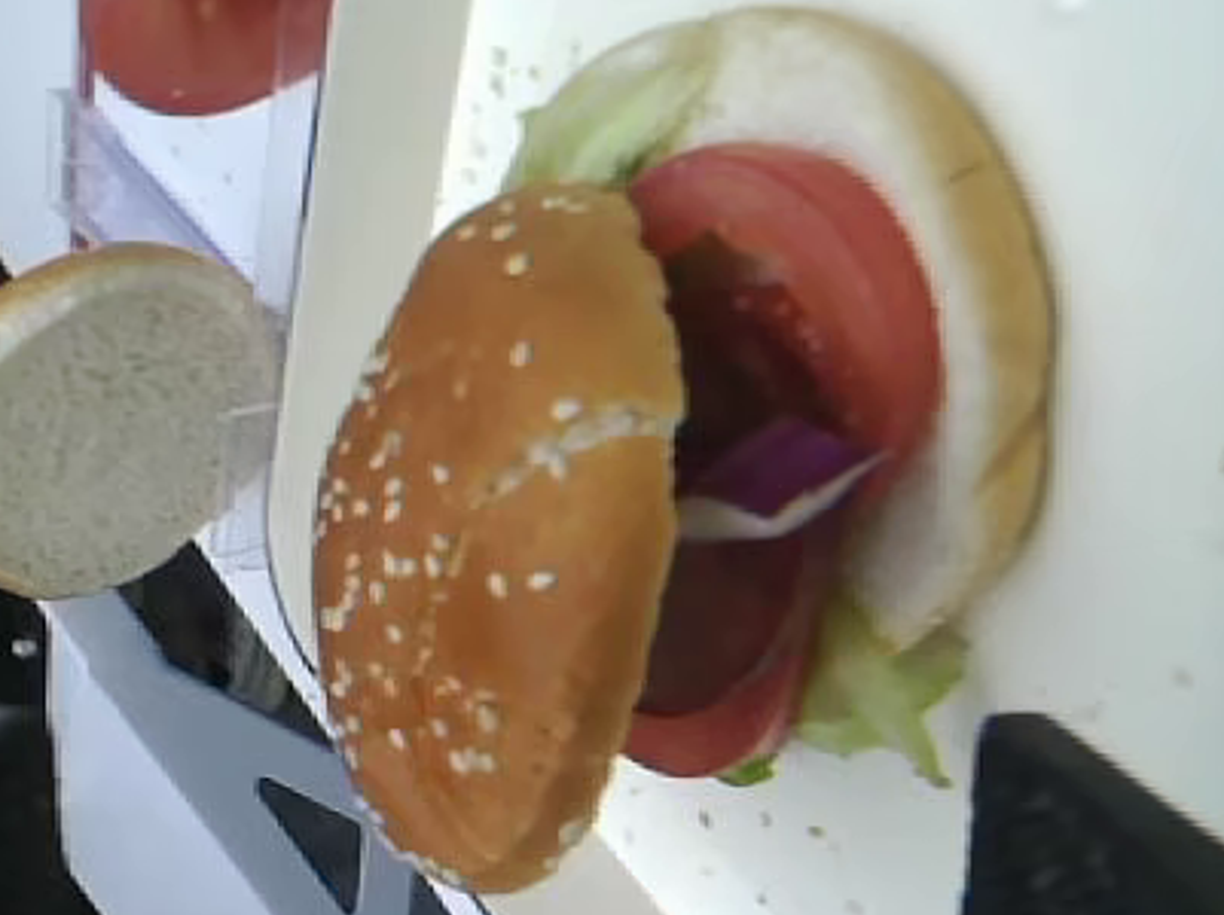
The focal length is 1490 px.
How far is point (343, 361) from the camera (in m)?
0.305
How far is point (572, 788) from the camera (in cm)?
15.7
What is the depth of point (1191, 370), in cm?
16.7
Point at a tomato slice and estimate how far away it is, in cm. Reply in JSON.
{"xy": [804, 315], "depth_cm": 18.0}
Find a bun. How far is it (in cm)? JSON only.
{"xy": [492, 553], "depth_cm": 15.5}
